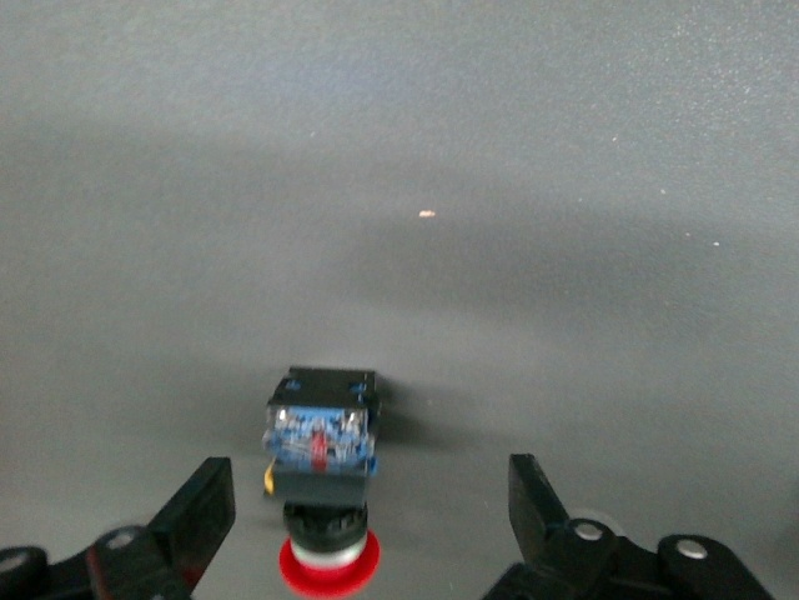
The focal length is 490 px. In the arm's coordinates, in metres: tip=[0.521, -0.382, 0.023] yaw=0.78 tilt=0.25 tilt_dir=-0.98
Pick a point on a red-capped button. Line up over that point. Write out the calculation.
Red-capped button: at (322, 458)
Spot straight below the gripper: (373, 488)
Error right in the picture ≈ -0.016 m
Error up in the picture ≈ 0.012 m
Picture right, in the arm's axes = (cos(yaw), sin(yaw)) = (cos(0.78), sin(0.78)) = (0.711, 0.703)
Picture up, in the arm's axes = (-sin(yaw), cos(yaw)) = (-0.703, 0.711)
Move = error right × picture right + error up × picture up = -0.016 × (0.711, 0.703) + 0.012 × (-0.703, 0.711) = (-0.020, -0.003) m
Target = tip + move = (0.521, -0.382) + (-0.020, -0.003) = (0.501, -0.385) m
Length of the move = √((-0.020)² + (-0.003)²) = 0.02022 m
Already lined up (within 0.02 m)? 0.02022 ≥ 0.02, so no
